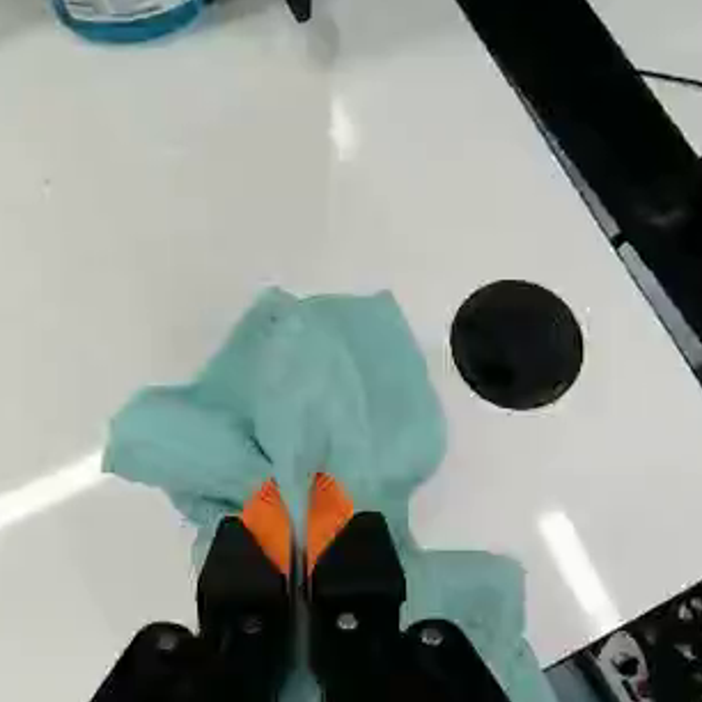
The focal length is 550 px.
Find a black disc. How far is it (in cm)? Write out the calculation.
Location: (517, 340)
Opposite edges: (469, 298), (563, 392)
Span in the image = sqrt((563 - 469)**2 + (392 - 298)**2) = 133 px
Physical span ~ 8.8 cm
Depth = focal length * physical span / span in the image = 550 * 8.8 / 133 = 36.4 cm
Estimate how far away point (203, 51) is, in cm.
40.9
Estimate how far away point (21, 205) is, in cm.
38.6
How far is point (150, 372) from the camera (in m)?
0.37
